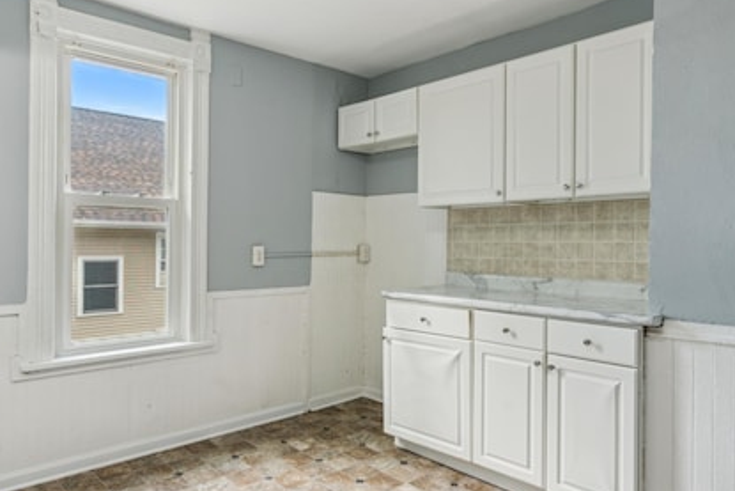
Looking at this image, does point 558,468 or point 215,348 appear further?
point 215,348

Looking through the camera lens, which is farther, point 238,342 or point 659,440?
point 238,342

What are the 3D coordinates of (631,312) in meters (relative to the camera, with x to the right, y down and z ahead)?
(1.08, 0.27, 2.32)

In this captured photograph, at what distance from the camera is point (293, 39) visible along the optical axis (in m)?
3.43

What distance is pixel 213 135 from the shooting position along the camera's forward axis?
3.32 meters

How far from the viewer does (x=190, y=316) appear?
3237 mm

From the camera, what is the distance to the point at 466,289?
337 centimetres

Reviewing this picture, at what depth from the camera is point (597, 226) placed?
2.98 metres

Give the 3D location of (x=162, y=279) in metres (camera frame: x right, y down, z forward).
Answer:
(-1.22, 0.20, 3.19)

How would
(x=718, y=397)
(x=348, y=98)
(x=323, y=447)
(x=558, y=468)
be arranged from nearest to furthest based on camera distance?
(x=718, y=397), (x=558, y=468), (x=323, y=447), (x=348, y=98)

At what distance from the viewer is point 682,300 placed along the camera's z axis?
216 cm

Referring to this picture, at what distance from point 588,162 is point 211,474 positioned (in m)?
2.42

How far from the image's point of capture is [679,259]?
2.17 metres

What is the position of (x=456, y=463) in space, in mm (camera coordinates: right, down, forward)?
(460, 1143, 2936)

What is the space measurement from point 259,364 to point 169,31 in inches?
83.2

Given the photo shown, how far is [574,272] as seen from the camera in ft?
10.0

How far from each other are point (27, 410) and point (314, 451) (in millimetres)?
1492

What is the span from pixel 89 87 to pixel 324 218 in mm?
1733

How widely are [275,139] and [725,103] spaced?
2.50 meters

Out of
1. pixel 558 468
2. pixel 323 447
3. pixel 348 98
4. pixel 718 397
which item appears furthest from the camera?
pixel 348 98

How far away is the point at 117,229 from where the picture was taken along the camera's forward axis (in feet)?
9.84

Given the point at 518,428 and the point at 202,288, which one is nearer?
the point at 518,428

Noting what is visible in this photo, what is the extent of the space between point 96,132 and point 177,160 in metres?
0.47
